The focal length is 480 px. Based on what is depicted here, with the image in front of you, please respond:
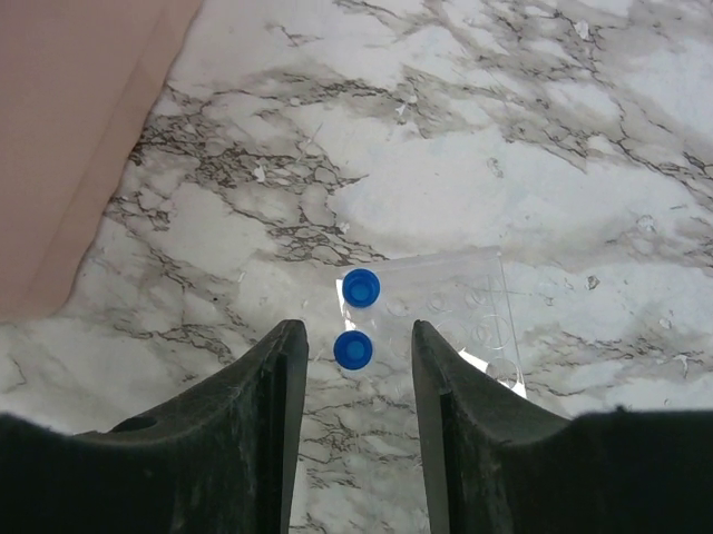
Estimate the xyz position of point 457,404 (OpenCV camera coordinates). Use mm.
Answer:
(17, 23, 81)

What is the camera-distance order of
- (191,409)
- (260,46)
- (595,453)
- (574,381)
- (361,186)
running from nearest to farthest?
(595,453) < (191,409) < (574,381) < (361,186) < (260,46)

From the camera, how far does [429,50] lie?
0.911ft

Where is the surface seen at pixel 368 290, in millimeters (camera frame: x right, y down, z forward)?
(4, 8, 166)

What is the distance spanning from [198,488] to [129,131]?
0.24m

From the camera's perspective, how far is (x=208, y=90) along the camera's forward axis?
0.28m

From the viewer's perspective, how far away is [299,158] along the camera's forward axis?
266mm

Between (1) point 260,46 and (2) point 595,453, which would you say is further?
(1) point 260,46

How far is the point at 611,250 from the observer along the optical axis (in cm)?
24.8

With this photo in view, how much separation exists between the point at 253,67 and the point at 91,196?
114 millimetres

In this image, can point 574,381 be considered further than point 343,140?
No

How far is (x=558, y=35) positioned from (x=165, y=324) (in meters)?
0.27

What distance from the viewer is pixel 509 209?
0.26m

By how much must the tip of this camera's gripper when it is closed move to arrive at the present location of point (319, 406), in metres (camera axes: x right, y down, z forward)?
(-0.019, 0.049, 0.088)

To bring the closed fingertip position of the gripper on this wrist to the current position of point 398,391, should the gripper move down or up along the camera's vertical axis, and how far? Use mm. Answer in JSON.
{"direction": "down", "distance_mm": 41}

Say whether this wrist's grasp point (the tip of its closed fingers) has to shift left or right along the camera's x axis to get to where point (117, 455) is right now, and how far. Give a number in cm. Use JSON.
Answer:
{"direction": "left", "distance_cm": 2.2}

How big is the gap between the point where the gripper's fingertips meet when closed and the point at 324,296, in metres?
0.10

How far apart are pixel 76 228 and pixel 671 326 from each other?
298mm

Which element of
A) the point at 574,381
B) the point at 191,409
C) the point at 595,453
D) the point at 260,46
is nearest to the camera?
the point at 595,453

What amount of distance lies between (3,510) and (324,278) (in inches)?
8.54

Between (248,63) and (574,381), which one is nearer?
(574,381)

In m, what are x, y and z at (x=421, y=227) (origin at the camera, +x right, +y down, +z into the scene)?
(0.035, -0.021, 0.255)

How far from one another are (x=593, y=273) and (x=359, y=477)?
0.16 m

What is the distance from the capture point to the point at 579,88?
268 mm

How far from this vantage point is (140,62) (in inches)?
9.50

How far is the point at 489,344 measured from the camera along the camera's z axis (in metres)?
0.24

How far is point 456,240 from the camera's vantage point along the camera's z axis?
9.93 inches
